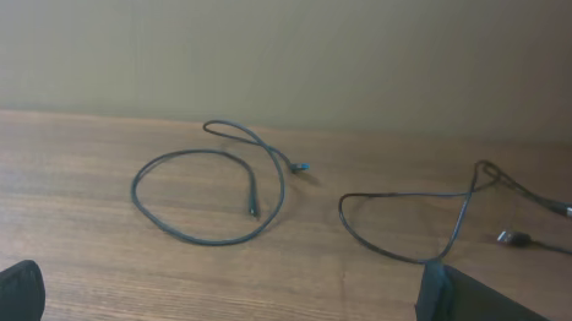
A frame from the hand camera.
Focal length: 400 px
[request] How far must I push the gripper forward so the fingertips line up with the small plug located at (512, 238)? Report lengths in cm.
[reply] 24.7 centimetres
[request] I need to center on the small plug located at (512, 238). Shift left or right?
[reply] Right
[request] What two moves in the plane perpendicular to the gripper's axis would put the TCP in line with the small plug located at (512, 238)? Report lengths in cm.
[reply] Right 27.4 centimetres; down 18.5 centimetres
